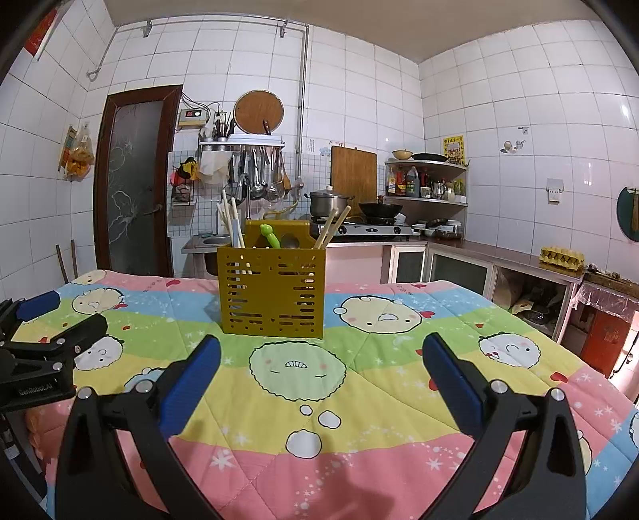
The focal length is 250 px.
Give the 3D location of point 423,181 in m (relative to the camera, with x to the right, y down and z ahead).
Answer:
(0.898, -0.707, 1.943)

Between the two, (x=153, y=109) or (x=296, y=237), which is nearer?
(x=296, y=237)

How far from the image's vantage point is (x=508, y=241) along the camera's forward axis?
4.890ft

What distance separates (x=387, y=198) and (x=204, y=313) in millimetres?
1927

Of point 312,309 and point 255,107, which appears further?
point 255,107

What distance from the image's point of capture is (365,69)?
175.8cm

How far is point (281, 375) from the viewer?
25.3cm

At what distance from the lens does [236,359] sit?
10.77 inches

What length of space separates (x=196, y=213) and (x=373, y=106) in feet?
5.719

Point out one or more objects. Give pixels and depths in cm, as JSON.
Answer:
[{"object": "wok", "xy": [380, 209], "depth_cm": 161.1}]

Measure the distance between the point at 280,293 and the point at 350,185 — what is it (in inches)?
68.36

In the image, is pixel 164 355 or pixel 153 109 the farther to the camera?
pixel 153 109

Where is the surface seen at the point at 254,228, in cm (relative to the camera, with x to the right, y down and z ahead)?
(-10.8, -5.7, 39.2)

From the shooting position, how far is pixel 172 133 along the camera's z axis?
1.310 meters

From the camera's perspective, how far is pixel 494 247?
1528 millimetres

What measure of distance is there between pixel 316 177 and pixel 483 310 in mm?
1643

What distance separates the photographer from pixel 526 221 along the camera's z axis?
1325mm

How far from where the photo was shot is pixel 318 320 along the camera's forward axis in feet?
1.138
